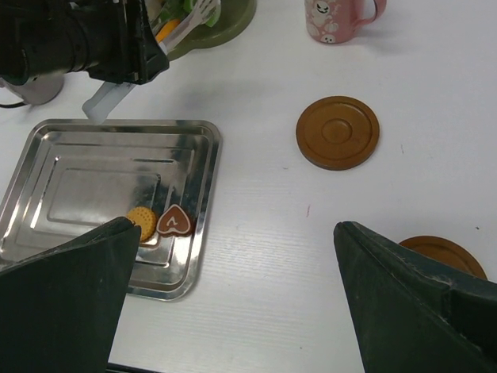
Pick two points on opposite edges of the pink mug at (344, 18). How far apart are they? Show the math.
True span ~ 10.8 cm
Edges: (305, 18), (379, 18)
Span in the image = 379 - 305 = 74 px
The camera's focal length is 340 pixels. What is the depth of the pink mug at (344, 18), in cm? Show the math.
Distance = focal length * true span / span in the image = 340 * 10.8 / 74 = 49.6 cm
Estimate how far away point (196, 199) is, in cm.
47.6
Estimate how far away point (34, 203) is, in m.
0.539
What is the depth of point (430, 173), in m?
0.422
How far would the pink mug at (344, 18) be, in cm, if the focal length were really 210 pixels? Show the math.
Distance = focal length * true span / span in the image = 210 * 10.8 / 74 = 30.6 cm
